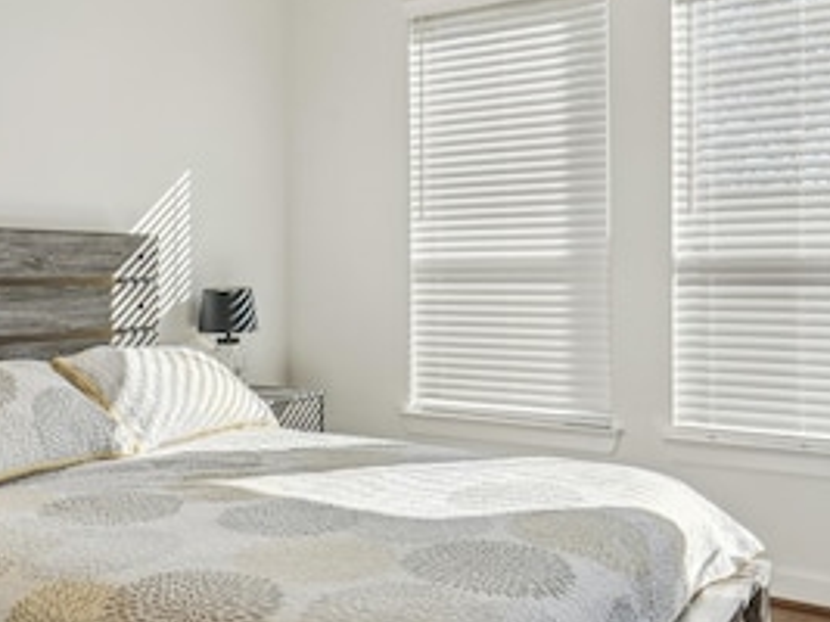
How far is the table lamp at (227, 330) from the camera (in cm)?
397.7
